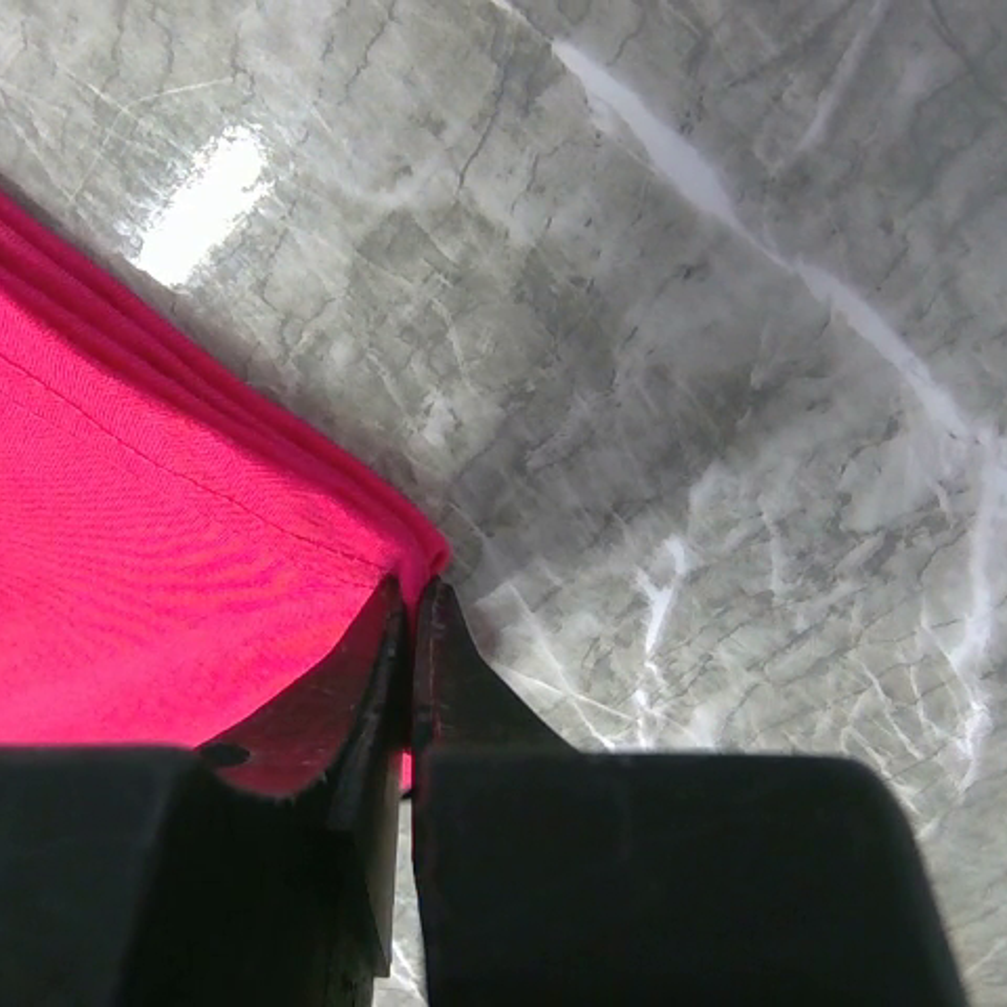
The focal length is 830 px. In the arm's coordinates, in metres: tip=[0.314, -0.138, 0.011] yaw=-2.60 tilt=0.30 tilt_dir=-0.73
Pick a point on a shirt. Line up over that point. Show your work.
Shirt: pixel (11, 506)
Where the gripper would land: (417, 591)
Offset right in the image ≈ -0.069 m
Offset up in the image ≈ 0.019 m
Image right, in the arm's axes = (cos(yaw), sin(yaw)) = (cos(-2.60), sin(-2.60)) = (-0.857, -0.516)
Image up, in the arm's axes = (-sin(yaw), cos(yaw)) = (0.516, -0.857)
Move = offset right * image right + offset up * image up = -0.069 * (-0.857, -0.516) + 0.019 * (0.516, -0.857) = (0.069, 0.019) m
Goal = tip + move = (0.314, -0.138) + (0.069, 0.019) = (0.383, -0.119) m
Distance to move = sqrt(0.069^2 + 0.019^2) = 0.072 m
Lined up before the move (within 0.02 m)? 0.072 >= 0.02, so no
